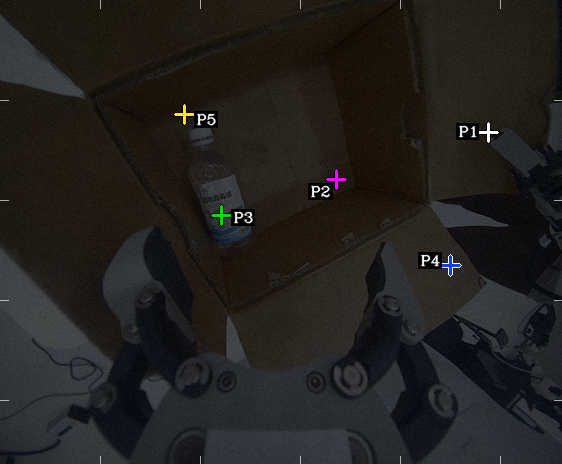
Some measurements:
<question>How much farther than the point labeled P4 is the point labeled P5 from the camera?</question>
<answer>approximately 1.6 inches</answer>
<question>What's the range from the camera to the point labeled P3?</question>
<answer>approximately 11.4 inches</answer>
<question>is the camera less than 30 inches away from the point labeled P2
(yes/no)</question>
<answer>yes</answer>
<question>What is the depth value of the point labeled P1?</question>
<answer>approximately 7.9 inches</answer>
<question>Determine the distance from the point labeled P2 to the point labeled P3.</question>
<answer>approximately 9.2 inches</answer>
